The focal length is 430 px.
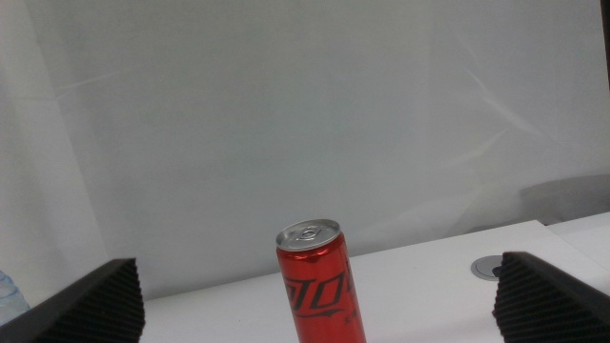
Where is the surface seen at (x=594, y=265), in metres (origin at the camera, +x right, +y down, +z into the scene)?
(0.316, 0.098, 0.462)

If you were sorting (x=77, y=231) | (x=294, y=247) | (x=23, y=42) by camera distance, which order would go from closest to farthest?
(x=294, y=247), (x=23, y=42), (x=77, y=231)

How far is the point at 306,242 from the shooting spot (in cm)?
30.7

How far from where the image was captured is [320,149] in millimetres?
576

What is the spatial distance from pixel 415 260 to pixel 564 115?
11.68 inches

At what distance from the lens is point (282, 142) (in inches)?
22.43

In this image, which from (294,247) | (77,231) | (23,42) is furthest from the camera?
(77,231)

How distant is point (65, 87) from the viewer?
1.747ft

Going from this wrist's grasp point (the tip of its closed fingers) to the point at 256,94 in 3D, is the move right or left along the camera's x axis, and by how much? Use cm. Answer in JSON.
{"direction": "left", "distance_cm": 6.1}

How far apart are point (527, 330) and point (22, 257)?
25.86 inches

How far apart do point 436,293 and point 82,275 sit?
472mm

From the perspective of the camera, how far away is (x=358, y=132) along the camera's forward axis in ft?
1.889

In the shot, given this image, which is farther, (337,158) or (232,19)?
(337,158)

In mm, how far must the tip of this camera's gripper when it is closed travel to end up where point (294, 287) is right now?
201

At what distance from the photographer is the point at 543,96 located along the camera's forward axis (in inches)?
23.31

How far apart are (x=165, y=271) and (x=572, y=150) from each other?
0.605 m

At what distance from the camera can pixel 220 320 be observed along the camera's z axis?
1.712 feet

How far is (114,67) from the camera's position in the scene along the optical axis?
53.0cm

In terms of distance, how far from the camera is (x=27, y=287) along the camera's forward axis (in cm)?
60.5

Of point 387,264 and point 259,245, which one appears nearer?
point 387,264

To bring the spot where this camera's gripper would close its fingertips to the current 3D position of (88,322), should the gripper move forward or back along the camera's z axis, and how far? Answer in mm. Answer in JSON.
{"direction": "back", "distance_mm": 25}

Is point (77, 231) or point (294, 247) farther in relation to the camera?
point (77, 231)

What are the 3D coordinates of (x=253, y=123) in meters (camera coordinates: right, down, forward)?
(-0.060, -0.066, 0.560)

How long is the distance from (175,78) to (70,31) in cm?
13.1

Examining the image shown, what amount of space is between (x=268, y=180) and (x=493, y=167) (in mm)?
319

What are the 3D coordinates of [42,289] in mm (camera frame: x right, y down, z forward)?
(-360, 162, 607)

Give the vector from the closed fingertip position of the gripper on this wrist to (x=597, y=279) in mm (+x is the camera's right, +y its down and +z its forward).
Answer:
(295, 75, 317)
